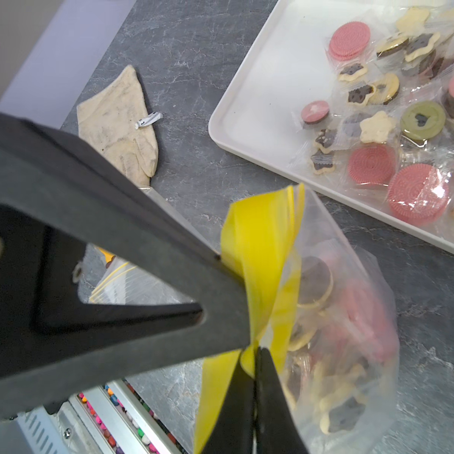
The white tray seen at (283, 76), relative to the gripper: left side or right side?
Right
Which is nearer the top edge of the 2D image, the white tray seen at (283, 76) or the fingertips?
The white tray seen at (283, 76)
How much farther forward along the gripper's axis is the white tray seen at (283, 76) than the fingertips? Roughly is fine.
~30 centimetres
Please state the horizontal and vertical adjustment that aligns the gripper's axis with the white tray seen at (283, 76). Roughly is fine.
4 centimetres to the right, 10 centimetres up
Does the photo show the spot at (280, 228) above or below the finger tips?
Above
